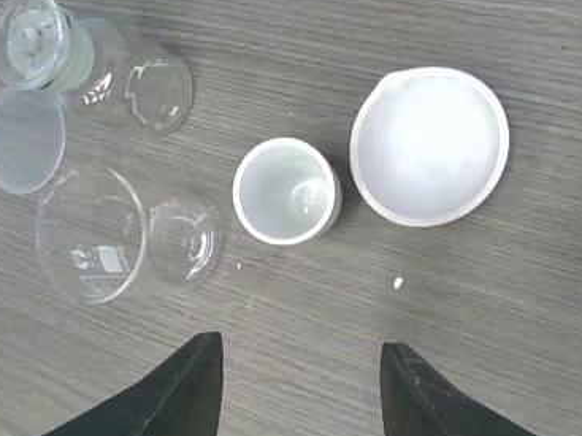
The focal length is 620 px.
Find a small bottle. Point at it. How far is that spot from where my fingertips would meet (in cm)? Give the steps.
Where the fingertips would meet: at (298, 356), depth ≈ 14.9 cm
Small bottle: at (108, 75), depth ≈ 26.4 cm
Forward = object depth − fingertip depth = 26.4 − 14.9 = 11.5 cm
Right of the fingertips ≈ -8.3 cm
Down from the fingertips ≈ -10.6 cm
Distance = √(forward² + right² + down²) = √(11.5² + (-8.3)² + (-10.6)²) = 17.7 cm
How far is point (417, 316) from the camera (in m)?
0.278
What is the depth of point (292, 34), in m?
0.296
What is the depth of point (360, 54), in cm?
28.5
